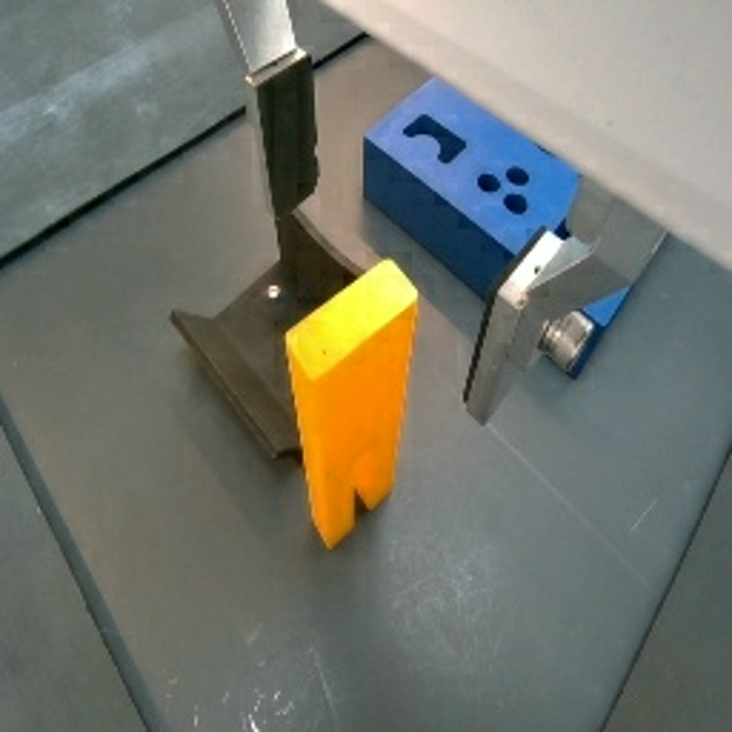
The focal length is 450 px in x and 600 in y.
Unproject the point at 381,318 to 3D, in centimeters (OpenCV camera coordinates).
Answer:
(1.0, -1.4, 18.1)

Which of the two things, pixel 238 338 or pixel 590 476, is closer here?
pixel 590 476

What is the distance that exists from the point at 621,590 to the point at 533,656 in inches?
2.67

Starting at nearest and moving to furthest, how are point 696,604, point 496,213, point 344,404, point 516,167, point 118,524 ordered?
1. point 344,404
2. point 696,604
3. point 118,524
4. point 496,213
5. point 516,167

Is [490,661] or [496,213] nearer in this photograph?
[490,661]

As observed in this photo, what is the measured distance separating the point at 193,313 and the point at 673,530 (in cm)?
37.2

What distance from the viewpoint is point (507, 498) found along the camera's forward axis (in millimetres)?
302

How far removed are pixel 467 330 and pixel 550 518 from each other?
0.411 ft

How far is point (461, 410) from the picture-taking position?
33.1cm

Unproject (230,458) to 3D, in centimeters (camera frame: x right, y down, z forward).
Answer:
(-9.0, 4.9, 31.4)

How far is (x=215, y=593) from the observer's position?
0.905 ft

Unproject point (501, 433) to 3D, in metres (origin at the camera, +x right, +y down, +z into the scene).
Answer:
(0.105, 0.037, 0.323)

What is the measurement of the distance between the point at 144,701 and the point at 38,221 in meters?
0.326

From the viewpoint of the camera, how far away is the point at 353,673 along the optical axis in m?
0.257

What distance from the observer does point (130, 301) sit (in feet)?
1.230

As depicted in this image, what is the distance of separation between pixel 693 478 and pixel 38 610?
1.373 feet

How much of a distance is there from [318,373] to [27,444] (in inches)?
10.62

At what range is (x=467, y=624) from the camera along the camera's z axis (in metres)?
0.268

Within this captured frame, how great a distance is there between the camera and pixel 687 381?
342 millimetres

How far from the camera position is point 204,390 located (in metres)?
0.338

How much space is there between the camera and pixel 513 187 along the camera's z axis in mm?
361

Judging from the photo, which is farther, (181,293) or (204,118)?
(204,118)

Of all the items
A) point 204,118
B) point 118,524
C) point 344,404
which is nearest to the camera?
point 344,404
